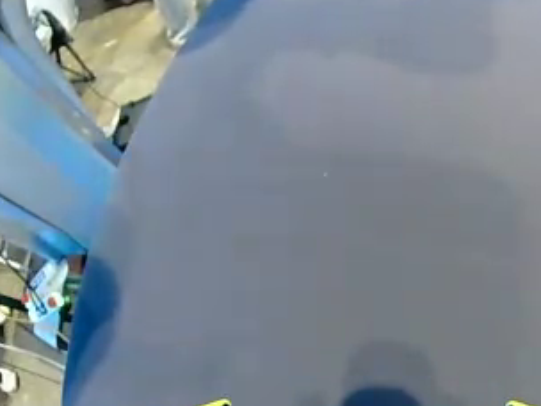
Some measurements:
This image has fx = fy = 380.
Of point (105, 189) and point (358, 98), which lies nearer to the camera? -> point (358, 98)
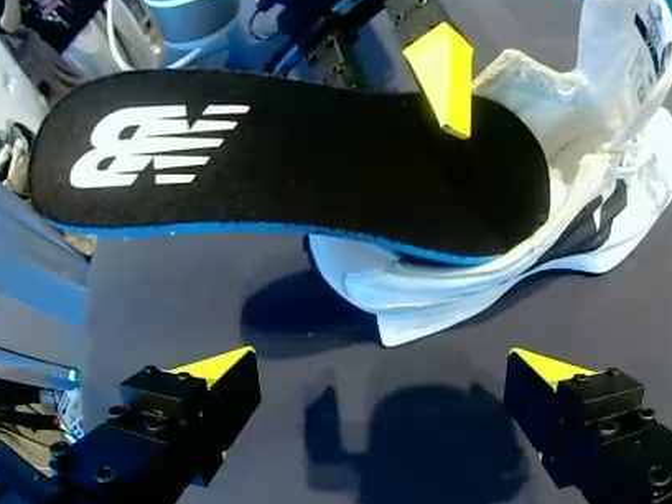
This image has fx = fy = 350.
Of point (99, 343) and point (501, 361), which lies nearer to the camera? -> point (501, 361)
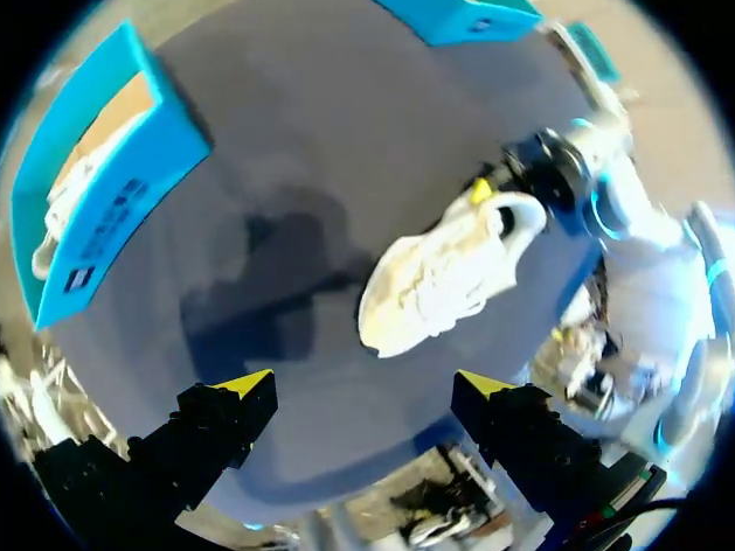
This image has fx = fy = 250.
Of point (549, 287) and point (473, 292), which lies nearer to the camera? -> point (473, 292)
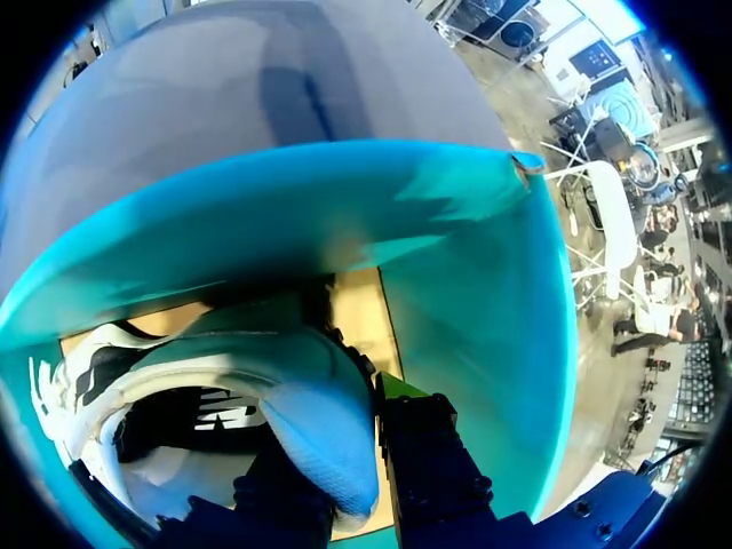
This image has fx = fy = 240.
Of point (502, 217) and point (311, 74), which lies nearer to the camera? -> point (502, 217)
